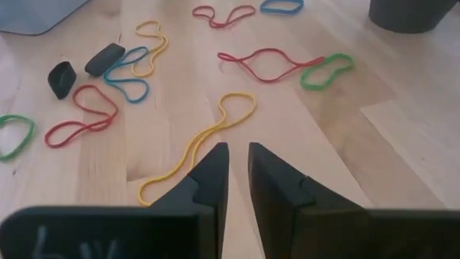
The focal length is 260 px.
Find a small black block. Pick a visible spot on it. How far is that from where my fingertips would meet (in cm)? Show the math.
Where the fingertips would meet: at (239, 158), depth: about 10.9 cm
Small black block: at (111, 54), depth: about 34.7 cm
Forward = object depth - fingertip depth = 34.7 - 10.9 = 23.8 cm
Right of the fingertips: about -14.9 cm
Down from the fingertips: about -9.9 cm
Straight-line distance = sqrt(forward^2 + right^2 + down^2) = sqrt(23.8^2 + (-14.9)^2 + (-9.9)^2) = 29.8 cm
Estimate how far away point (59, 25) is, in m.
0.447
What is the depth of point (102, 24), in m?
0.434
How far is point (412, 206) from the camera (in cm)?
19.1
